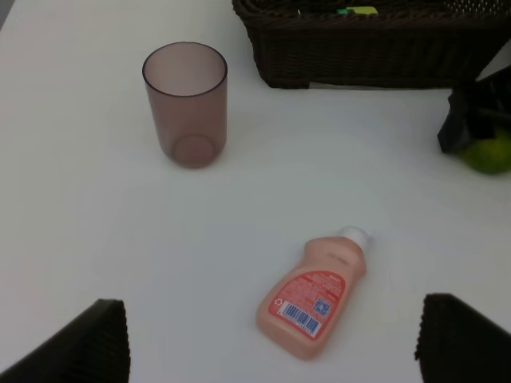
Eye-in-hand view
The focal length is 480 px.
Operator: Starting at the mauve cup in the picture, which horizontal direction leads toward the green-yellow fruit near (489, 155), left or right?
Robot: right
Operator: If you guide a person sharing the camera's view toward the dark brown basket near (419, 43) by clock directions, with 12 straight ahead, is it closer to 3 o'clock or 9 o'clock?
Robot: 3 o'clock
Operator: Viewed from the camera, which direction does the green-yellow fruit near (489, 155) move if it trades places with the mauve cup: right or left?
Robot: left
